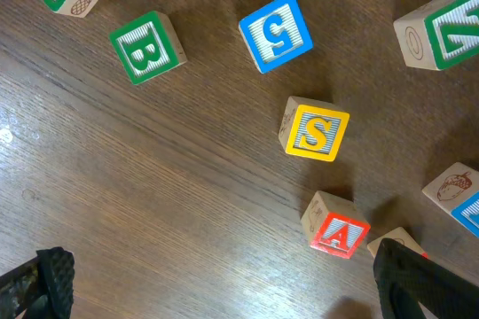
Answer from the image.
If horizontal pixel positions are counted from the image's right edge, is the cube at x=446, y=31's value larger or smaller than the gripper's? Answer: smaller
Would it be wrong to deny that the cube at x=446, y=31 is to the right of the yellow-faced block at x=314, y=122, from the camera's perspective? Answer: yes
If objects were handed over in order from the top of the image to the bottom, which of the yellow-faced block at x=314, y=122 or the cube at x=446, y=31 would be handed over first? Answer: the cube
